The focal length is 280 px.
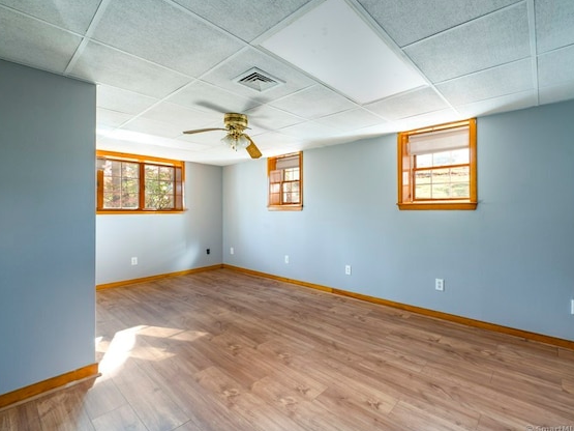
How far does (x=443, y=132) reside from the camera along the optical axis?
10.6 feet

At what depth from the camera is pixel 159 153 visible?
16.7 ft

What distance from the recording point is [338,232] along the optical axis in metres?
4.28

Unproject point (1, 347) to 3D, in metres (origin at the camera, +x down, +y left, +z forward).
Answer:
(0.90, 1.93, 1.99)

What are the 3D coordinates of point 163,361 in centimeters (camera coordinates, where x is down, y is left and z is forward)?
(127, 107, 248)

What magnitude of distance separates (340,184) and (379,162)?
2.29 feet

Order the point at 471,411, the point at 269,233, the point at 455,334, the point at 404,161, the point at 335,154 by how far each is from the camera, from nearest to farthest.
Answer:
the point at 471,411 < the point at 455,334 < the point at 404,161 < the point at 335,154 < the point at 269,233

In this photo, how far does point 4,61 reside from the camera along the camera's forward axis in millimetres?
2019

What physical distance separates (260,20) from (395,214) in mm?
2849

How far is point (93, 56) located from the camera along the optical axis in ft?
6.38

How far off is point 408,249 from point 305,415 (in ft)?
8.01

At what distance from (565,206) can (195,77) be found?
3515 millimetres

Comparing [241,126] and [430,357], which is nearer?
[430,357]

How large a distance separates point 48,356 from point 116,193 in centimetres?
343

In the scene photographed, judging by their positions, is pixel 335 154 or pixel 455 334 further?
pixel 335 154

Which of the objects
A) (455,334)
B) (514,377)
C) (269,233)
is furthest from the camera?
(269,233)

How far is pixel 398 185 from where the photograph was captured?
11.7 ft

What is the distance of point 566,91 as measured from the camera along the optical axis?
227cm

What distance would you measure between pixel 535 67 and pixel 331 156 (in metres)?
2.71

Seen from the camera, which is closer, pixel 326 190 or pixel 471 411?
pixel 471 411

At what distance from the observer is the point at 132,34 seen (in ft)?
5.54

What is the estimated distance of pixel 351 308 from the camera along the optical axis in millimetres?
3665

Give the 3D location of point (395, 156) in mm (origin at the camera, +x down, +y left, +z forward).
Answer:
(-782, -1465, 3607)
